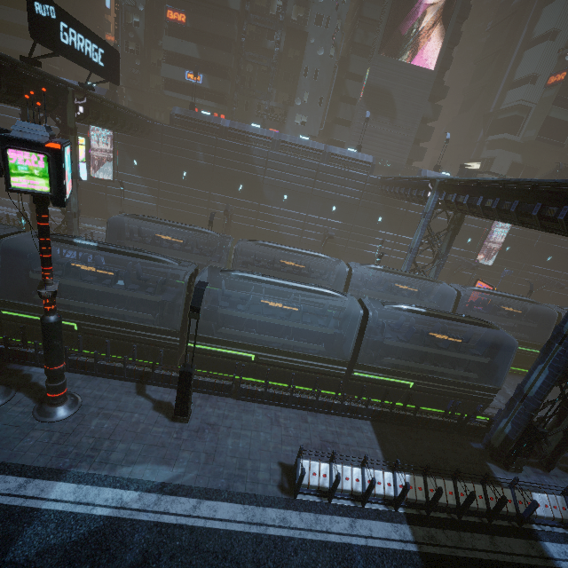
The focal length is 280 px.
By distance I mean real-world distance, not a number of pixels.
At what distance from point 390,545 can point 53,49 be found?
1000 inches

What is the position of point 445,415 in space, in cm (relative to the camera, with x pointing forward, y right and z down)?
(1360, 771, 631)

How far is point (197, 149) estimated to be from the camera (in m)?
32.3

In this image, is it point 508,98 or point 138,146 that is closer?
point 138,146

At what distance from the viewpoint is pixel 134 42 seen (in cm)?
3756

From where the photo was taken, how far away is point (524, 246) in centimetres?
3734

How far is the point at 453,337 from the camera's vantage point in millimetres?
13922

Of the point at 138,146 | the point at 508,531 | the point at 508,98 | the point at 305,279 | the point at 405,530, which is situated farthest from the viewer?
the point at 508,98

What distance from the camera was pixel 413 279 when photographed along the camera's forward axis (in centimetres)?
3875

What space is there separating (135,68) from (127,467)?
47.9 meters

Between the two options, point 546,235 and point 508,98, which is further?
point 508,98

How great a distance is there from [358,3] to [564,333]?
53297 millimetres

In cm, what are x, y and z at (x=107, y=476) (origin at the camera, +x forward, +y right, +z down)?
(893, -554, 604)

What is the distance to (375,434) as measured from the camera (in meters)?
12.9

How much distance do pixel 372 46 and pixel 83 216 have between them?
4481 cm

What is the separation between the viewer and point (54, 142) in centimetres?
673

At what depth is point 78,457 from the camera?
9242 mm

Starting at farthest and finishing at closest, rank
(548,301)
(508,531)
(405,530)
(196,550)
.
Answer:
(548,301), (508,531), (405,530), (196,550)

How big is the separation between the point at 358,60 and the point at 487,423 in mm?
47783

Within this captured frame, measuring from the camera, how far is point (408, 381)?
14570mm

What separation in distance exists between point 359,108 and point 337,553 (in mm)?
47258

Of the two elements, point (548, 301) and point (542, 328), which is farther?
point (548, 301)

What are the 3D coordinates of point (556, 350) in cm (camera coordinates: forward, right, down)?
(1131, 1087, 263)
